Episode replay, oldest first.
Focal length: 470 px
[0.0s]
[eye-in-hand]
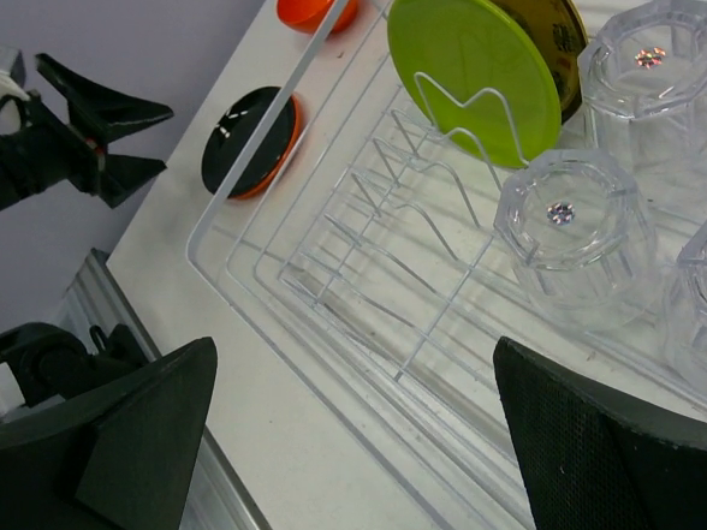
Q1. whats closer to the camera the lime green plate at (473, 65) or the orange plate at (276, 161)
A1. The lime green plate.

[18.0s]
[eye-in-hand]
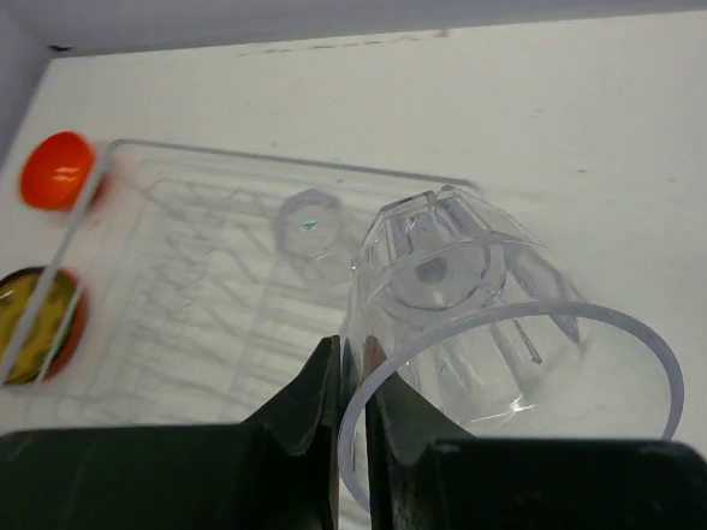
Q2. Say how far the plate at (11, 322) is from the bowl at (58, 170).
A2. 0.212 m.

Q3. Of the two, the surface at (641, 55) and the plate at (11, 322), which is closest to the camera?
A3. The surface at (641, 55).

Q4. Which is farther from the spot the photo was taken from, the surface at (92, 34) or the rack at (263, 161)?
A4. The surface at (92, 34).

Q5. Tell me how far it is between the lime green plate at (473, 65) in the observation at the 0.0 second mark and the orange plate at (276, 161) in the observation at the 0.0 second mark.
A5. 0.270 m.

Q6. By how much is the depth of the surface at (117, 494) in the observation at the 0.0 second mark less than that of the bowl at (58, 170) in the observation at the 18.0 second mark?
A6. 0.557 m.

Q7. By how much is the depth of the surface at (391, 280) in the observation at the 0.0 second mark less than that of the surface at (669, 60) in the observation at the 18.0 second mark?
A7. 0.063 m.

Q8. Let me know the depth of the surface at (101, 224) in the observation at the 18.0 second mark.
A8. 0.638 m.

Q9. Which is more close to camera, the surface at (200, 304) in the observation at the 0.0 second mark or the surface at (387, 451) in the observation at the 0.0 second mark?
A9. The surface at (387, 451) in the observation at the 0.0 second mark.

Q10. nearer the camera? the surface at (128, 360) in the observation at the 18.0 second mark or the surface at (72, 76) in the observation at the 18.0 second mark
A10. The surface at (128, 360) in the observation at the 18.0 second mark.

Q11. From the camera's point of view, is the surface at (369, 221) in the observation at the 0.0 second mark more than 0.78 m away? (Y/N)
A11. N.

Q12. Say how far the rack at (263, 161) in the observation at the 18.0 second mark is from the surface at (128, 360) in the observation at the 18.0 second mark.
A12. 0.285 m.

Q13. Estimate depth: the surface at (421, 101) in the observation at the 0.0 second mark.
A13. 0.391 m.

